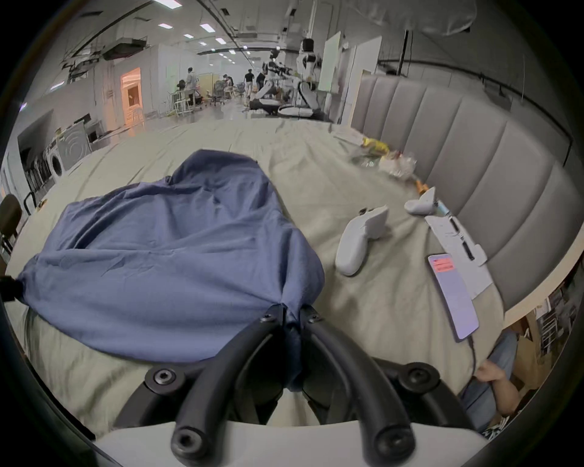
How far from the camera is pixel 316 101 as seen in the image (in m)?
2.186

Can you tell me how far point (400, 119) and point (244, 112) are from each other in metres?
4.127

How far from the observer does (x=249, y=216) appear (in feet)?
0.695

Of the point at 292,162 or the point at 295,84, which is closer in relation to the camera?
the point at 292,162

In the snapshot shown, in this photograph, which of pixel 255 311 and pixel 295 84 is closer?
pixel 255 311

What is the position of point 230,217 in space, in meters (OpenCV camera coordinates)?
(-0.086, -0.023, 0.232)

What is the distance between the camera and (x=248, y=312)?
0.451ft

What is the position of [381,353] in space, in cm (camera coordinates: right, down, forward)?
(9.6, 12.9, 14.0)

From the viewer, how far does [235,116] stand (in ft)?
10.292

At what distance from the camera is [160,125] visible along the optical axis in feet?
9.436

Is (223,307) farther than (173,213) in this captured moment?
No

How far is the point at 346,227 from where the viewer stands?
0.247 m

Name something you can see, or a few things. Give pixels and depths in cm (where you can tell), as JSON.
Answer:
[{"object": "phone", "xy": [454, 294]}, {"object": "white controller", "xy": [361, 240], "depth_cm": 22.1}]

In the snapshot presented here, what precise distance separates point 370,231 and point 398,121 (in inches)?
23.43

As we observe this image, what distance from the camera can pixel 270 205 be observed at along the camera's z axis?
0.251 meters

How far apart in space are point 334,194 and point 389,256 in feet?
0.520

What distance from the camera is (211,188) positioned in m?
0.280

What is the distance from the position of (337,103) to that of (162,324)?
13.214 feet
